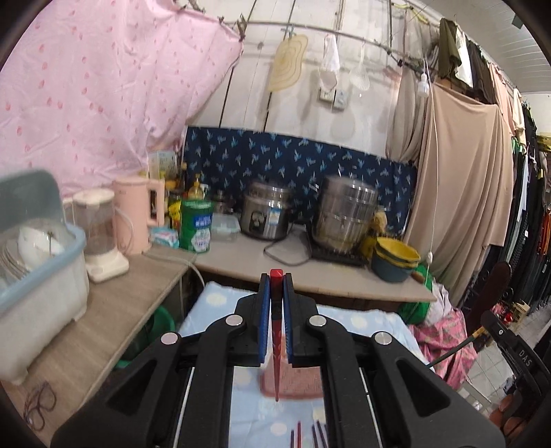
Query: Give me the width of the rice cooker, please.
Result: About 22.7 centimetres.
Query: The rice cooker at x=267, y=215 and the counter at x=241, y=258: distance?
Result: About 24.1 centimetres.
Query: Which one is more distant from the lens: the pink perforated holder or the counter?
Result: The counter.
